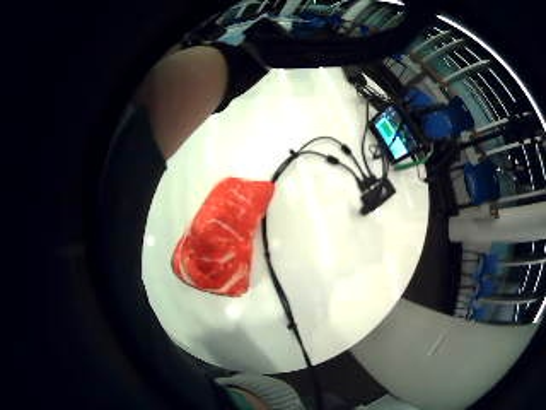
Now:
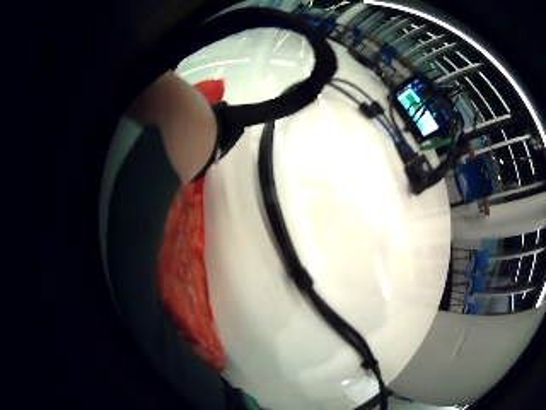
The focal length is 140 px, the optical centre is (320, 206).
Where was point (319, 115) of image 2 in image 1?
[295, 171]
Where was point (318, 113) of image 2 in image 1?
[294, 169]
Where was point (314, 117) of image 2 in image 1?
[291, 173]
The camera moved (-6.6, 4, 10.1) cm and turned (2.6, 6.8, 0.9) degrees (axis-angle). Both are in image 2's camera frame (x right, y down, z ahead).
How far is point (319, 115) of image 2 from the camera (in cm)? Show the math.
Match in image 1: (295, 171)
Lens distortion: too large to triangulate
Depth by eye ≈ 11.5 cm
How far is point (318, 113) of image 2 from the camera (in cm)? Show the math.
Match in image 1: (294, 169)
Lens distortion: too large to triangulate
Depth by eye ≈ 11.5 cm
